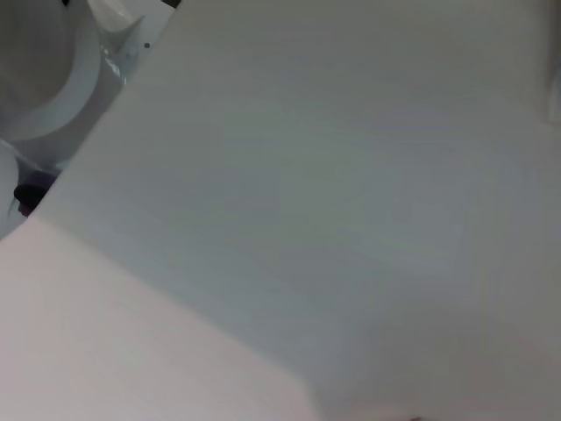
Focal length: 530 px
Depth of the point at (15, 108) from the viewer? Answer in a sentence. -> It's roughly 59.7 cm from the lens.
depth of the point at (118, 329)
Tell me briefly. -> Roughly 19.6 cm.
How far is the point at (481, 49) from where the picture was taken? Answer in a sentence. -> The point at (481, 49) sits about 22.6 cm away.
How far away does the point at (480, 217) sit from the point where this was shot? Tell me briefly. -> About 21.3 cm.
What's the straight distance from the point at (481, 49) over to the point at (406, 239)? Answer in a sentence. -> It's about 8.8 cm.
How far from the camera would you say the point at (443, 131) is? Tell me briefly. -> Around 21.8 cm.
